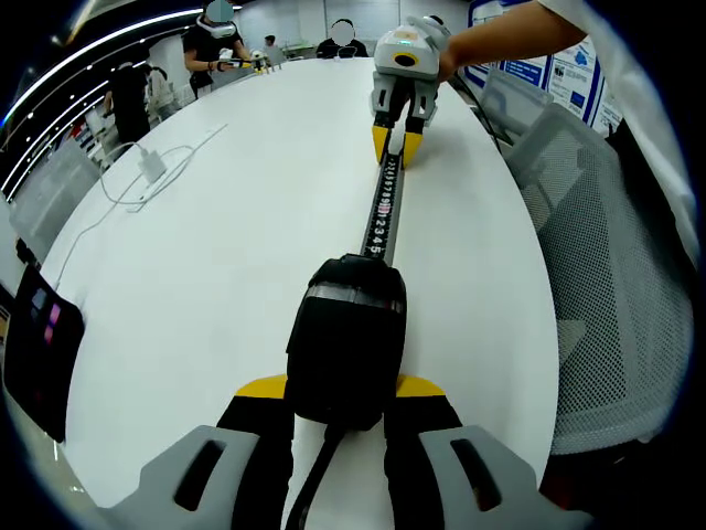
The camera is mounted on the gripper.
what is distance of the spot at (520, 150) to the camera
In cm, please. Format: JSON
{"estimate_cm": 27.5}
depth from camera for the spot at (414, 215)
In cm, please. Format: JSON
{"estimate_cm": 23.2}
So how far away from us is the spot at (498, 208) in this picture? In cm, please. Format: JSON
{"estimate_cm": 24.0}
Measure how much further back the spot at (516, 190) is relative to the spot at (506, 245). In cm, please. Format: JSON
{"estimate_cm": 5.1}
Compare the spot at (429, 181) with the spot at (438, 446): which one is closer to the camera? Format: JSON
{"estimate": "spot at (438, 446)"}
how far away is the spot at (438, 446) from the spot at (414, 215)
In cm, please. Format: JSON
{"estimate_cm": 21.5}
